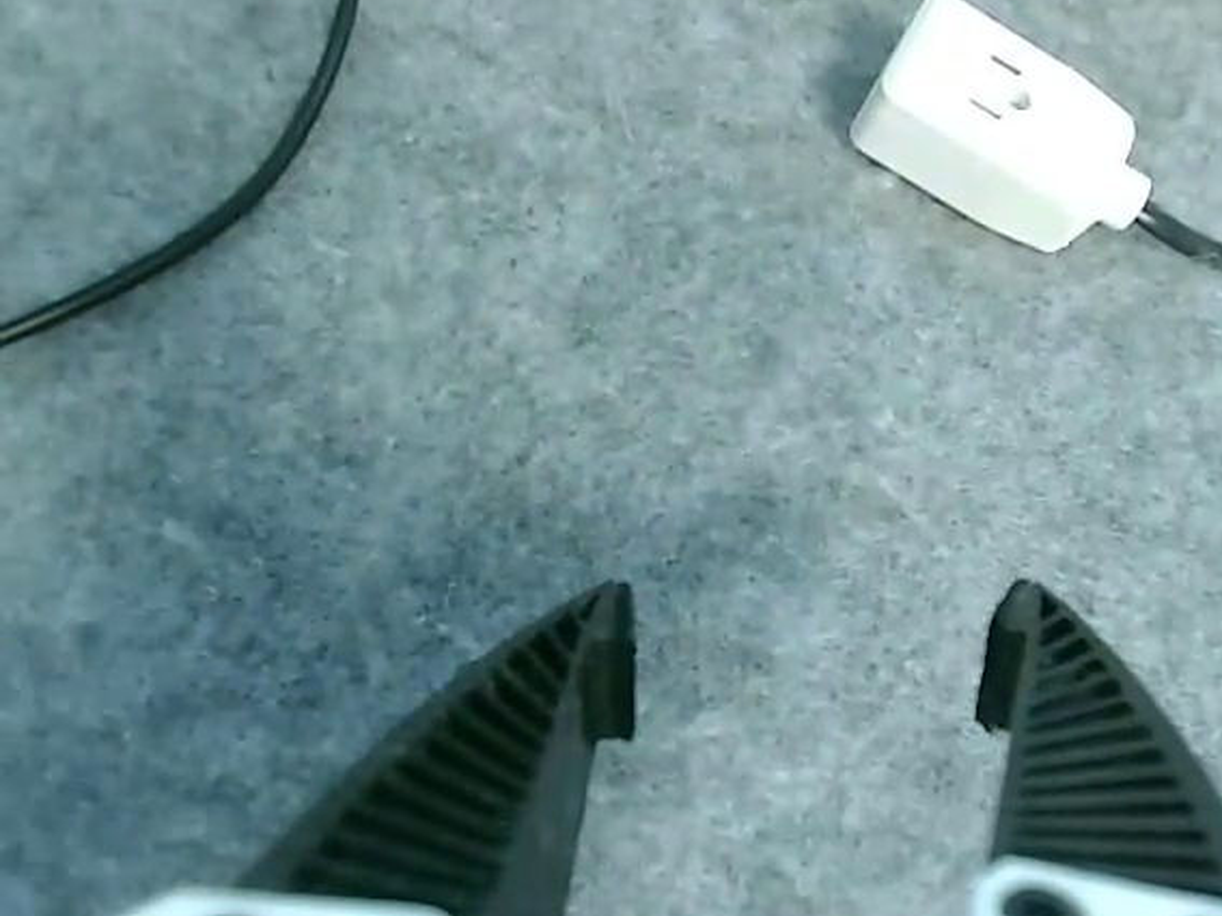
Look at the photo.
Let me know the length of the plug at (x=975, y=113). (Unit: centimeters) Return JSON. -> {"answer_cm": 5.8}
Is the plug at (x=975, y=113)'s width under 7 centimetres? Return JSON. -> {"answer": true}
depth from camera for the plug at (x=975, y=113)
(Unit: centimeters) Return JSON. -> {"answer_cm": 18.7}
